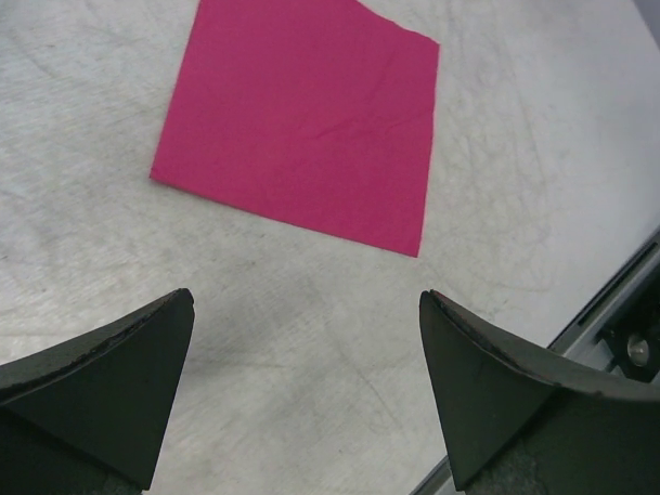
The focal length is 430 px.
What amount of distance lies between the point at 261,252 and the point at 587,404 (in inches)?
9.54

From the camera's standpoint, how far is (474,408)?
99mm

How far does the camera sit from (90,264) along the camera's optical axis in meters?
0.243

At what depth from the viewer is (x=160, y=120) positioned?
10.79 inches

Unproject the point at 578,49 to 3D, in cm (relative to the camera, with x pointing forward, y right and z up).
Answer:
(46.9, 27.3, 21.8)

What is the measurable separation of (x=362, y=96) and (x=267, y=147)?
0.095 m

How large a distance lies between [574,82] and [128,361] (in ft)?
1.685

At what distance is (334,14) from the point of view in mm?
344

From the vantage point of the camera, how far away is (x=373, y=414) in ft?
0.972

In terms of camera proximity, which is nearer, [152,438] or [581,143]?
[152,438]

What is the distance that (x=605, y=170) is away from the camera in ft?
1.474

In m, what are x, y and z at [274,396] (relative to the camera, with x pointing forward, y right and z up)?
(0.271, -0.035, -0.096)

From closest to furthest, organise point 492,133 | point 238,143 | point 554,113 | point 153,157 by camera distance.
point 153,157 < point 238,143 < point 492,133 < point 554,113

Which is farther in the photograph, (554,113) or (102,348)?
(554,113)

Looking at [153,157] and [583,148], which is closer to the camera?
[153,157]

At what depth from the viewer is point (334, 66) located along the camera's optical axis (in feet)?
1.096

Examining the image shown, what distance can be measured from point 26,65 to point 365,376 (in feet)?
0.953

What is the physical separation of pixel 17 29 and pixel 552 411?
12.89 inches

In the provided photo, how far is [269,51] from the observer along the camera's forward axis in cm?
31.4

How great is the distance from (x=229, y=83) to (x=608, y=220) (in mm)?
392

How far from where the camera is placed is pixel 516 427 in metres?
0.078

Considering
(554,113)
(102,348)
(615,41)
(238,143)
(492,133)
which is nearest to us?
(102,348)

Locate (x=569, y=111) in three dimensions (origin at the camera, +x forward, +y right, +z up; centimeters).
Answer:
(44.3, 24.9, 14.2)
